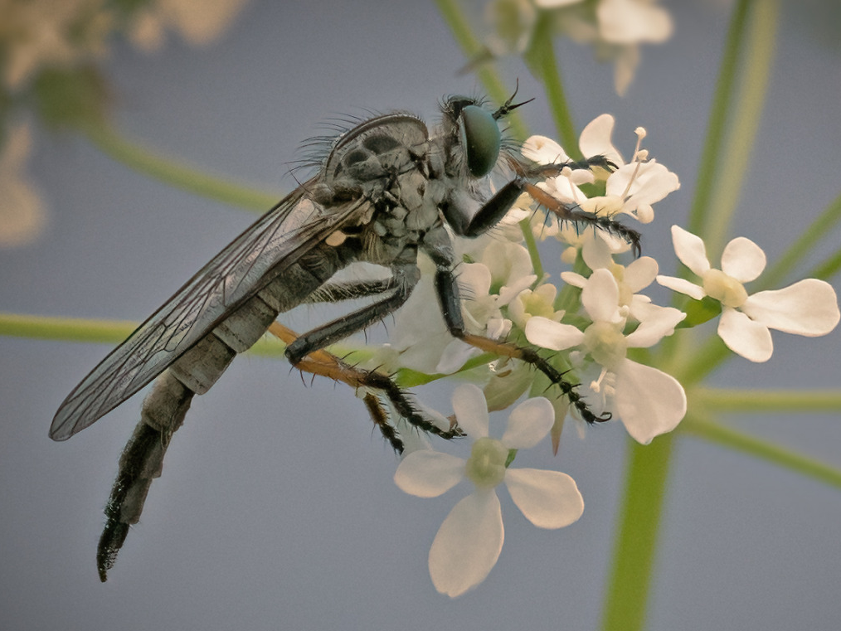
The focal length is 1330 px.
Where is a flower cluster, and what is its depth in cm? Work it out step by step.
Position in the image: (570, 337)
Edge pixels: (430, 572), (677, 178)
Apparent size = √((677 - 430)² + (572 - 178)²) = 465 px
Actual size ≈ 1.0 cm
Depth = focal length × actual size / apparent size = 1330 × 1.0 / 465 = 2.9 cm
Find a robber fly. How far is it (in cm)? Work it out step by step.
Position in the image: (301, 264)
Edge pixels: (59, 439), (604, 157)
Apparent size = √((604 - 59)² + (439 - 157)²) = 614 px
Actual size ≈ 1.5 cm
Depth = focal length × actual size / apparent size = 1330 × 1.5 / 614 = 3.2 cm
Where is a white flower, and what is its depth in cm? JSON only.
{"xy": [486, 472], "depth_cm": 2.9}
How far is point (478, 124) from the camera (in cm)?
3.1
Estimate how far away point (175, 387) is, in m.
0.032
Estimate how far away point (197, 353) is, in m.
0.032
